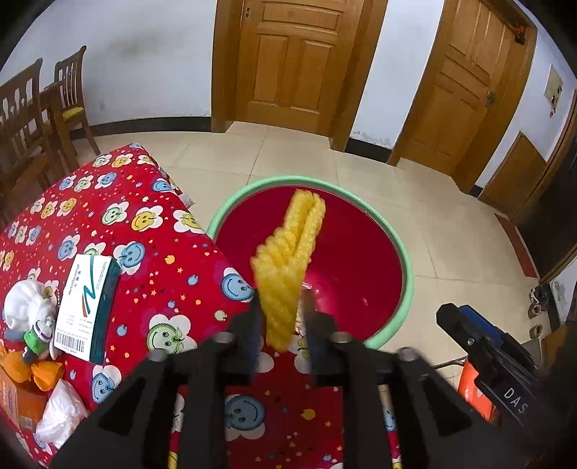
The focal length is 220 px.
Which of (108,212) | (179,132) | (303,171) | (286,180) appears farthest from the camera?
(179,132)

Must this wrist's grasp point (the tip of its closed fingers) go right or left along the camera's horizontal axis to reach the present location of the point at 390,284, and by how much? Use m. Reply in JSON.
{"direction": "right", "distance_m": 0.133}

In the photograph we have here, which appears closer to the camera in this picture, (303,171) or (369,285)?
(369,285)

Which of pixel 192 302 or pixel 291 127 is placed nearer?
pixel 192 302

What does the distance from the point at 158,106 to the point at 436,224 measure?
7.025ft

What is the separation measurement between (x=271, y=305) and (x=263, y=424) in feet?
0.295

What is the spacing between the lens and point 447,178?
5.350 feet

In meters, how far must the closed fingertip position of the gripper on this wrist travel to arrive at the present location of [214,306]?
0.060

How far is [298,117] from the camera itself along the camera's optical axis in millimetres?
1523

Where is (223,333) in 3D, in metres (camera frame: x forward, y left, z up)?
(0.078, 0.024, -0.037)

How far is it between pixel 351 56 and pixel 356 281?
60.38 inches

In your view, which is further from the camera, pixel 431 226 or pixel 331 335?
pixel 431 226

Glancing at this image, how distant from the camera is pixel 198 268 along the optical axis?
17.1 centimetres

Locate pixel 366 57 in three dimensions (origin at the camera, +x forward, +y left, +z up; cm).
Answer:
(93.2, -48.2, 108.4)

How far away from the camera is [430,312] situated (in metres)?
0.788

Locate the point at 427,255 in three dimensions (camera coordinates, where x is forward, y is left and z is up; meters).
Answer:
(0.998, -0.748, -0.088)

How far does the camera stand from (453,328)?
113 mm

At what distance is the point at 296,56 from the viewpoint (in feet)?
3.781

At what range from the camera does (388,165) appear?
4.937 feet

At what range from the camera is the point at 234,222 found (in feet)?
0.913

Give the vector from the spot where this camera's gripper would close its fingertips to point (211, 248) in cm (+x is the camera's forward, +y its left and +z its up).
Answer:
(5.7, 6.5, 2.6)

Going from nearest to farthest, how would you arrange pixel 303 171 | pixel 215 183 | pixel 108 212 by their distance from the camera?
1. pixel 108 212
2. pixel 215 183
3. pixel 303 171

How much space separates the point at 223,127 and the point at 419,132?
5.068ft

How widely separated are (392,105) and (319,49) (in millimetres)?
626

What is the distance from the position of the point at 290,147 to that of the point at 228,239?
1.310 m

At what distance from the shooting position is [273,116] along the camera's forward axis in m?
1.535

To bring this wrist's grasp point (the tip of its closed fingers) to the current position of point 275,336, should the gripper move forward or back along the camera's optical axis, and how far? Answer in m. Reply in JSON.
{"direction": "back", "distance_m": 0.026}
